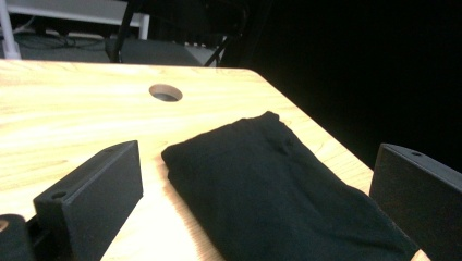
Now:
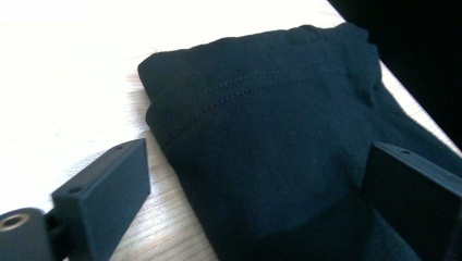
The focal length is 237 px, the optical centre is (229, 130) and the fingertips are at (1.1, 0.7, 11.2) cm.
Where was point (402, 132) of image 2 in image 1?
[303, 165]
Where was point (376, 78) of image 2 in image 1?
[286, 139]
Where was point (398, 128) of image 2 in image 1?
[299, 164]
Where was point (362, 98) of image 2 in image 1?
[279, 151]
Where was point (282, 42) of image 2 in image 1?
[229, 131]
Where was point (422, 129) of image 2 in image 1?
[315, 162]
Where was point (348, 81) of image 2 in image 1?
[267, 143]
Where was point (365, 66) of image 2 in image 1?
[278, 134]
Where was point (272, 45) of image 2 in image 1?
[223, 133]
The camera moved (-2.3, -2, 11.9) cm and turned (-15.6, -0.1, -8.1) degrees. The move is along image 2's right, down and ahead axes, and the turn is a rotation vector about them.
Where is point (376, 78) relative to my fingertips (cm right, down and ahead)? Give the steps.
Same point in image 1: (286, 139)
Lens distortion: small
Corrected for the turn = (286, 139) rotated by (15.6, 0.1, 8.1) degrees = (290, 82)
Parallax in x = 290 - 376 = -86 px
Pixels from centre = 290 - 229 = 61 px
Depth = (focal length · move right - pixels from centre · move ahead) / parallax = (237 · (-2.3) - 61 · 11.9) / (-86) = (-545.1 - 725.9) / (-86) = -1271 / (-86) = 14.8 cm
Right of the camera = (x - centre x) · depth / focal length = (376 - 229) · 14.8 / 237 = 9.2 cm
Down from the camera = (y - centre y) · depth / focal length = (78 - 130) · 14.8 / 237 = -3.2 cm
From the fingertips = (right, down, depth) - fingertips = (9.2, -3.2, 14.8) - (1.1, 0.7, 11.2) = (8.1, -3.9, 3.6) cm
Between the fingers? no
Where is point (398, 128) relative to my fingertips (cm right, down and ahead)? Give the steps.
Same point in image 1: (299, 164)
Lens distortion: small
Corrected for the turn = (299, 164) rotated by (15.6, 0.1, 8.1) degrees = (298, 109)
Parallax in x = 298 - 398 = -100 px
Pixels from centre = 298 - 229 = 69 px
Depth = (focal length · move right - pixels from centre · move ahead) / parallax = (237 · (-2.3) - 69 · 11.9) / (-100) = (-545.1 - 821.1) / (-100) = -1366.2 / (-100) = 13.7 cm
Right of the camera = (x - centre x) · depth / focal length = (398 - 229) · 13.7 / 237 = 9.8 cm
Down from the camera = (y - centre y) · depth / focal length = (128 - 130) · 13.7 / 237 = -0.1 cm
From the fingertips = (right, down, depth) - fingertips = (9.8, -0.1, 13.7) - (1.1, 0.7, 11.2) = (8.7, -0.8, 2.5) cm
Between the fingers? no
